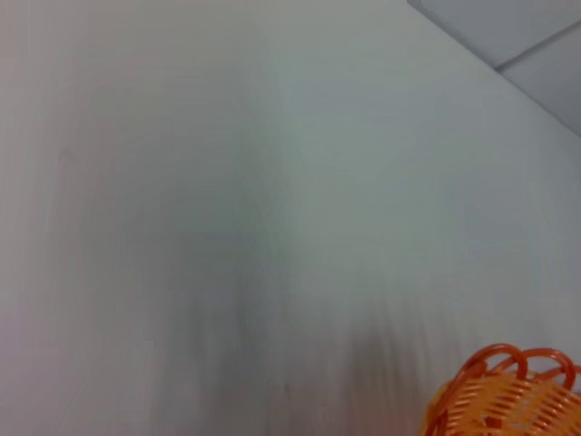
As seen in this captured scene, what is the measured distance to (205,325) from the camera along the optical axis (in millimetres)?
199

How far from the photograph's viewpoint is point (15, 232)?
166 mm

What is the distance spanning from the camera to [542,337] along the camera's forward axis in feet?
1.277

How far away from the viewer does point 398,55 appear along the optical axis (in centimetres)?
38.7

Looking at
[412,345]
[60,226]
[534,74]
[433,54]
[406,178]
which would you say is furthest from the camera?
[534,74]

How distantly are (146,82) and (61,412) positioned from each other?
127mm

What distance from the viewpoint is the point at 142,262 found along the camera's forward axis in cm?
19.1

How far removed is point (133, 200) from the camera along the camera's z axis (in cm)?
19.7

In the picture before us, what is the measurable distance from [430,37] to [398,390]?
29.1 centimetres

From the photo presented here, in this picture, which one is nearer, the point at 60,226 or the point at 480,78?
the point at 60,226

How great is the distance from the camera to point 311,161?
27.7 centimetres

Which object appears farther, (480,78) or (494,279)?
(480,78)

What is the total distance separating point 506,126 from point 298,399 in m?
0.363

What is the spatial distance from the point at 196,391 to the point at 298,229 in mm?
91

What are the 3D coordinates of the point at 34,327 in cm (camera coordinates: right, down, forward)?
(-7.1, 3.0, 16.0)

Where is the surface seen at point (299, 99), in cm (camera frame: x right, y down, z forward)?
(0.8, -6.3, 28.9)

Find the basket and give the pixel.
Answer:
(507, 394)

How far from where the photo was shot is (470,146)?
0.418 m
